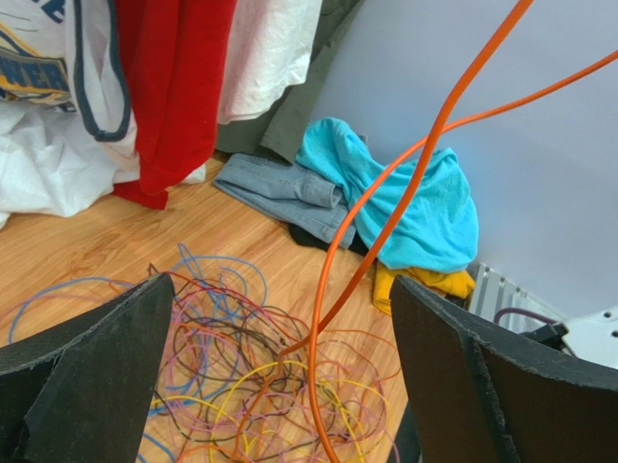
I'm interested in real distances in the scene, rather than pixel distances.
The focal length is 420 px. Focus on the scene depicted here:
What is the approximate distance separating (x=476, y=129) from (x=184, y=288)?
1.567 feet

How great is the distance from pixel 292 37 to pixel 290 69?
0.034 meters

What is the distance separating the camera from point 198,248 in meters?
0.508

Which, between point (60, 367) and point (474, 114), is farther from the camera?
point (474, 114)

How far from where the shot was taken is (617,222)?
622 millimetres

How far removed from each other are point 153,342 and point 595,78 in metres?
0.634

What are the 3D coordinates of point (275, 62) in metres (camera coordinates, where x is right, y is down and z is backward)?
(-0.030, -0.144, -0.356)

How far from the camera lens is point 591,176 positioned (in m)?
0.606

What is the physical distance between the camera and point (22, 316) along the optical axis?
14.24 inches

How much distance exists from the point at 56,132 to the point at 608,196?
2.409 ft

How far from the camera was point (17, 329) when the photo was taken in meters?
0.352

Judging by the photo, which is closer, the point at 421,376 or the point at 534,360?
the point at 534,360

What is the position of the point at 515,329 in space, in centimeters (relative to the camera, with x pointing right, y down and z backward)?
(31.3, 14.9, -65.0)

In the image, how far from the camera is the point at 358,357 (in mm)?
489

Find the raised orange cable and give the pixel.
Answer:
[314,356]

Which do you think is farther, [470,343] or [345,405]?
[345,405]

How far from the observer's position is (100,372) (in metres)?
0.089

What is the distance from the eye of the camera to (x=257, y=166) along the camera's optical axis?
62.3 centimetres
